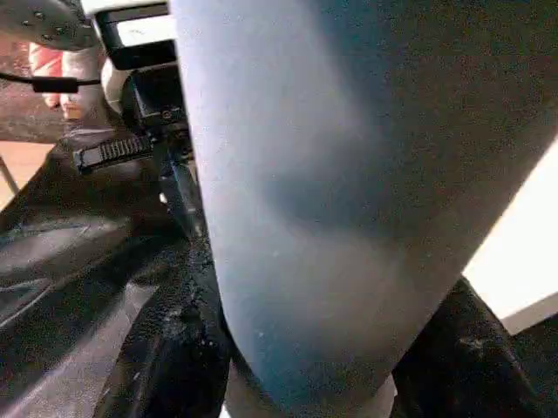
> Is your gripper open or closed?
It's hard to tell from this view.
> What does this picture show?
It shows a close-up of a large, smooth grey surface that narrows toward the bottom, with black mechanical parts and dark, shiny material around it.
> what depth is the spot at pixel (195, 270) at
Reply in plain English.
The spot at pixel (195, 270) has a depth from the camera of 7.9 cm.
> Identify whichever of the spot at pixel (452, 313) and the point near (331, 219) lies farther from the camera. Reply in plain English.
In terms of distance to the camera, between the spot at pixel (452, 313) and the point near (331, 219) the larger belongs to the spot at pixel (452, 313).
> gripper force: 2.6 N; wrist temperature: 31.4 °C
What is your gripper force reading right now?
2.6 N
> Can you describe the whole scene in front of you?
A smooth grey shape fills much of the view, narrowing toward the bottom between dark parts. On the left there are black mechanical parts, a thin black cable and wrinkled, shiny dark material, with what looks like a bare foot near the top left corner. A bright white area is visible on the right.
